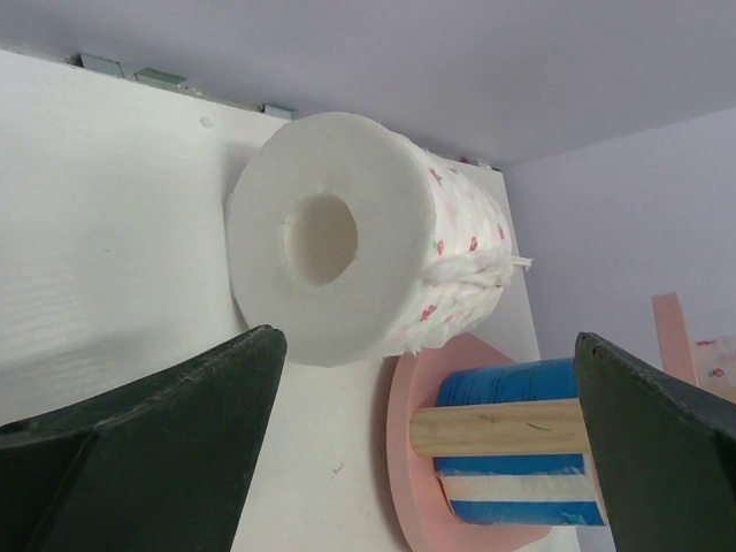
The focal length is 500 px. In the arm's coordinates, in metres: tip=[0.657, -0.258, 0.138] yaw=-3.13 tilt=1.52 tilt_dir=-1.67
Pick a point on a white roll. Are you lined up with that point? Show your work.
White roll: pixel (373, 263)
Going straight down, the gripper lands at: (157, 390)
Error right in the picture ≈ 0.019 m
Error up in the picture ≈ 0.049 m
Picture right, in the arm's axes = (cos(yaw), sin(yaw)) = (cos(-3.13), sin(-3.13)) = (-1.000, -0.012)
Picture up, in the arm's axes = (-sin(yaw), cos(yaw)) = (0.012, -1.000)
Move = error right * picture right + error up * picture up = 0.019 * (-1.000, -0.012) + 0.049 * (0.012, -1.000) = (-0.018, -0.049) m
Target = tip + move = (0.657, -0.258) + (-0.018, -0.049) = (0.639, -0.307) m
Length of the move = sqrt((-0.018)^2 + (-0.049)^2) = 0.052 m
Lined up (within 0.02 m)? 0.052 >= 0.02, so no
